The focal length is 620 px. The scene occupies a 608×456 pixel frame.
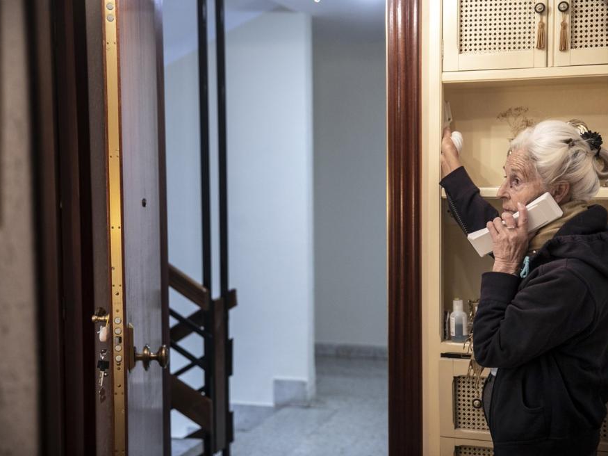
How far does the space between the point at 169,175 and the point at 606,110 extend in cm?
281

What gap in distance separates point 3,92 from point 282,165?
243 cm

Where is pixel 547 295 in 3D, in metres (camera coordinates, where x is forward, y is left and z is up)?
(1.39, -0.55, -0.15)

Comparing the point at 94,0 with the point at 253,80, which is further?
the point at 253,80

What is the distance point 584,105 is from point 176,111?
273cm

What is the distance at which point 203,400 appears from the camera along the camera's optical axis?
9.71 feet

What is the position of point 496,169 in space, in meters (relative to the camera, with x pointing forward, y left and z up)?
(2.09, -0.65, 0.20)

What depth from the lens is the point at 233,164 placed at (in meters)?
4.22

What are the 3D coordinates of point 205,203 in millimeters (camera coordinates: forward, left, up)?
(2909, 458, 115)

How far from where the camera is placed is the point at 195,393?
9.69 feet

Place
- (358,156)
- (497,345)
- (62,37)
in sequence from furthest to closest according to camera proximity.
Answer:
(358,156) > (62,37) > (497,345)

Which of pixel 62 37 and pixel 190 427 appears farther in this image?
pixel 190 427

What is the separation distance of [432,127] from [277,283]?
99.4 inches

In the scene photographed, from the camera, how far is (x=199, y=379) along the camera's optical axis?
427cm

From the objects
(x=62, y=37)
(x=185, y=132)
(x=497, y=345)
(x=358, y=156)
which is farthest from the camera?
(x=358, y=156)

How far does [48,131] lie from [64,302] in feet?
1.62

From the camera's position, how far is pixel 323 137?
5174 millimetres

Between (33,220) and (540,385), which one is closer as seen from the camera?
(540,385)

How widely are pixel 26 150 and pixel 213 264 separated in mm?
2890

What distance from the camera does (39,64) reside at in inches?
70.5

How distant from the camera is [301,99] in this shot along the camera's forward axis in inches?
161

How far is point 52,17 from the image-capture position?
1.77 metres

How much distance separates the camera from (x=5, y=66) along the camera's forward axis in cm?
183
